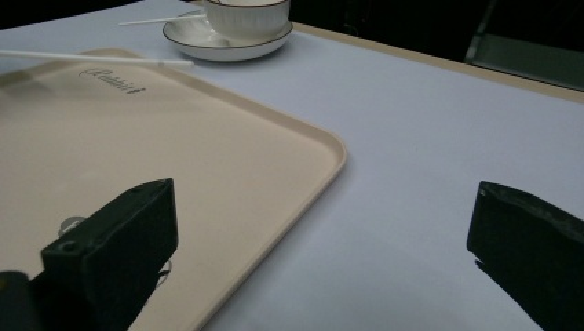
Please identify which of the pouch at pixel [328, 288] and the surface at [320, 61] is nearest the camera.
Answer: not in view
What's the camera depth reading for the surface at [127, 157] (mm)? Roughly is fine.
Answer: about 249 millimeters
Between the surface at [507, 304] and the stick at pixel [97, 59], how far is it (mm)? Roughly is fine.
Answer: about 425 millimeters
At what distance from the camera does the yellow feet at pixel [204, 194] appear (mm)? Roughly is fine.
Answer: can't see any yellow feet
